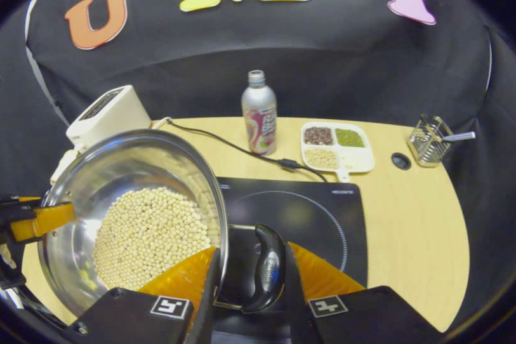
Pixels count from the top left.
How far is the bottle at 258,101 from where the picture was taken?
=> 33.8 centimetres
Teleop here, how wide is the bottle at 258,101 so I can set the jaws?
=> 6.2 centimetres
